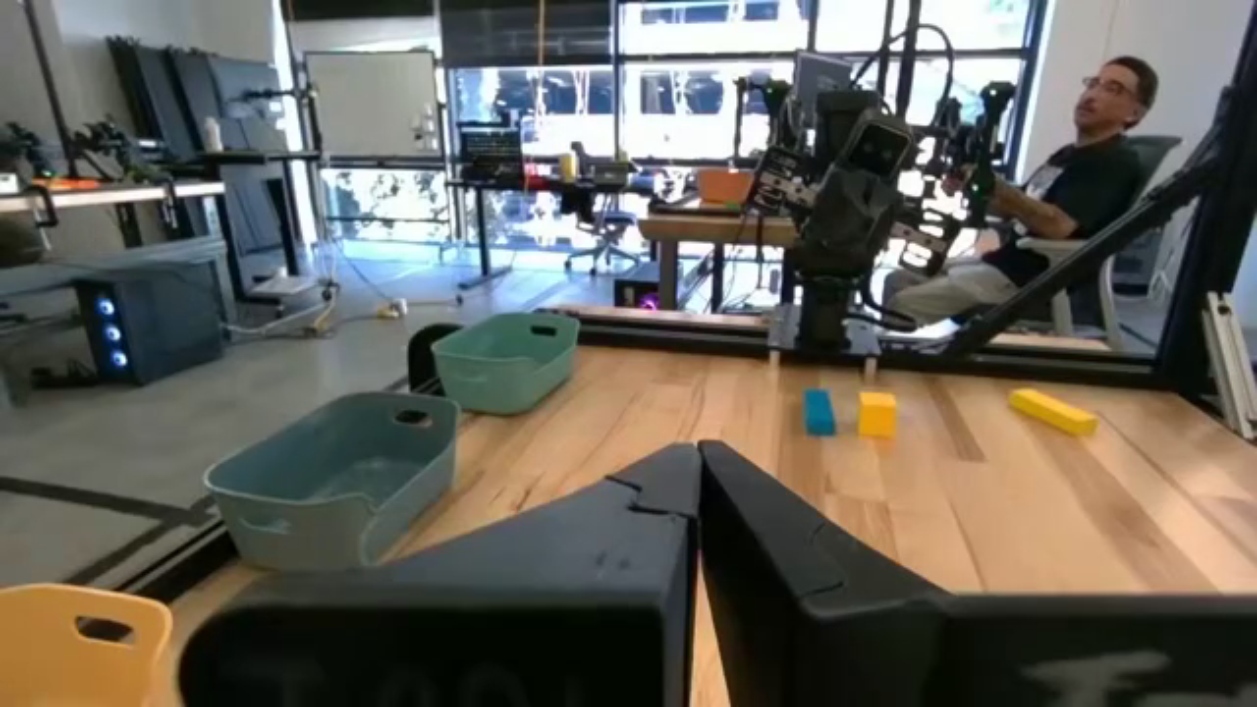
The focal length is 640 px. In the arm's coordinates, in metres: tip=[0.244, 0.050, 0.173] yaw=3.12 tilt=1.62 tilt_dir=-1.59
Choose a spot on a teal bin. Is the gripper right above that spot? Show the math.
Teal bin: at (325, 482)
Spot straight below the gripper: below the picture
Offset right in the picture ≈ -0.236 m
Offset up in the picture ≈ 0.313 m
Picture right, in the arm's axes = (cos(yaw), sin(yaw)) = (cos(3.12), sin(3.12)) = (-1.000, 0.022)
Picture up, in the arm's axes = (-sin(yaw), cos(yaw)) = (-0.022, -1.000)
Move = offset right · picture right + offset up · picture up = -0.236 · (-1.000, 0.022) + 0.313 · (-0.022, -1.000) = (0.229, -0.318) m
New position = tip + move = (0.244, 0.050) + (0.229, -0.318) = (0.473, -0.268) m
Length of the move = √(0.229² + (-0.318)²) = 0.392 m
Lined up (within 0.02 m)? 0.392 ≥ 0.02, so no
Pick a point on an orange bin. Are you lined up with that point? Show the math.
Orange bin: at (63, 668)
Spot straight below the gripper: below the picture
Offset right in the picture ≈ -0.260 m
Offset up in the picture ≈ 0.123 m
Picture right, in the arm's axes = (cos(yaw), sin(yaw)) = (cos(3.12), sin(3.12)) = (-1.000, 0.022)
Picture up, in the arm's axes = (-sin(yaw), cos(yaw)) = (-0.022, -1.000)
Move = offset right · picture right + offset up · picture up = -0.260 · (-1.000, 0.022) + 0.123 · (-0.022, -1.000) = (0.257, -0.129) m
New position = tip + move = (0.244, 0.050) + (0.257, -0.129) = (0.501, -0.079) m
Length of the move = √(0.257² + (-0.129)²) = 0.288 m
Lined up (within 0.02 m)? 0.288 ≥ 0.02, so no
